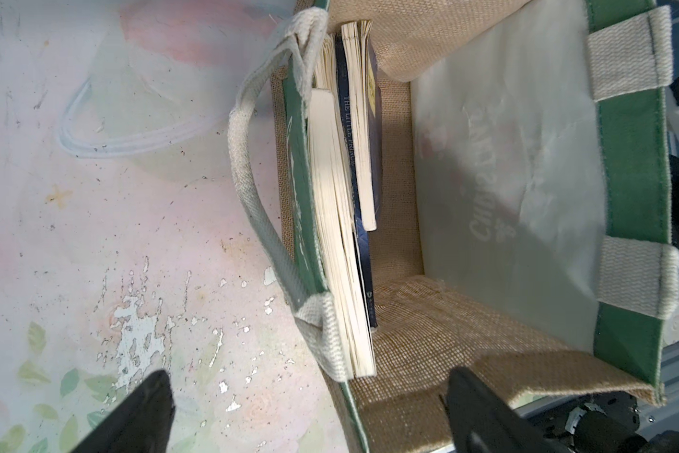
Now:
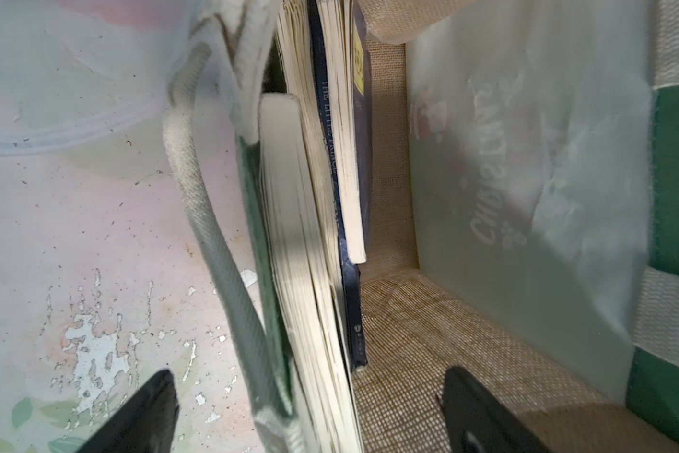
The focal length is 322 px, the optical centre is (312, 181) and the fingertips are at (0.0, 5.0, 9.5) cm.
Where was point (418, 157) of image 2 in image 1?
[422, 175]
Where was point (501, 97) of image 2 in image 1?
[489, 118]
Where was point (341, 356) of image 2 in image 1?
[359, 282]
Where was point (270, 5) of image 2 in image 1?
[323, 29]
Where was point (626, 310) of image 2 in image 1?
[591, 274]
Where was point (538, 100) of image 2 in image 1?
[517, 118]
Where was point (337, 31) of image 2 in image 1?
[356, 59]
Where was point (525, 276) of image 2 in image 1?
[515, 262]
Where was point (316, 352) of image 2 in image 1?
[340, 271]
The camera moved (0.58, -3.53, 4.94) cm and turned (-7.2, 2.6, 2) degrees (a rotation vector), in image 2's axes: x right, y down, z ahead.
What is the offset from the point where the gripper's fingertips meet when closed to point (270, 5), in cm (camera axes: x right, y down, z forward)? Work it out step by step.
Same point in image 1: (323, 29)
Lens distortion: small
Without the rotation = (323, 29) rotated by (7.2, -2.6, -2) degrees = (302, -24)
Parallax in x = 302 − 270 = 32 px
Pixels from centre = 302 − 312 = -10 px
Depth = (focal length × move right − pixels from centre × move ahead) / parallax = (322 × 0.58 − (-10) × 4.94) / 32 = (186.76 − (-49.4)) / 32 = 236.16 / 32 = 7.4 cm
Right of the camera ≈ -1.0 cm
Down from the camera ≈ -3.8 cm
From the fingertips = (right, down, depth) − fingertips = (-1.0, -3.8, 7.4) − (0.0, 5.0, 9.5) = (-1.0, -8.8, -2.1) cm
Between the fingers? no
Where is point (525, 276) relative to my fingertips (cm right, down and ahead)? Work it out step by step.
Same point in image 1: (515, 262)
Lens distortion: small
Without the rotation = (515, 262) rotated by (7.2, -2.6, -2) degrees = (493, 212)
Parallax in y = 212 − 276 = -64 px
Pixels from centre = 212 − 181 = 31 px
Depth = (focal length × move down − pixels from centre × move ahead) / parallax = (322 × (-3.53) − 31 × 4.94) / (-64) = (-1136.66 − 153.14) / (-64) = -1289.8 / (-64) = 20.2 cm
Right of the camera ≈ 13.4 cm
Down from the camera ≈ 5.5 cm
From the fingertips = (right, down, depth) − fingertips = (13.4, 5.5, 20.2) − (0.0, 5.0, 9.5) = (13.4, 0.5, 10.7) cm
Between the fingers? no
